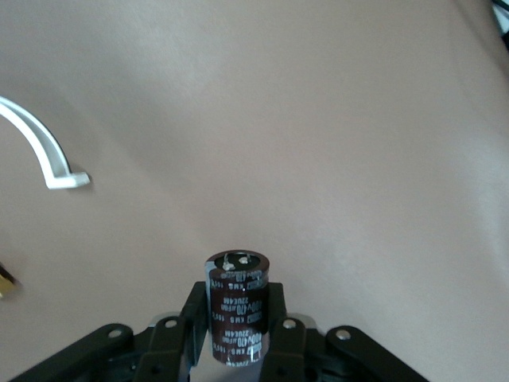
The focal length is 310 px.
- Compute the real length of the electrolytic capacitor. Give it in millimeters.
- 51 mm
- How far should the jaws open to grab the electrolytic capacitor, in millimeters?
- 26 mm
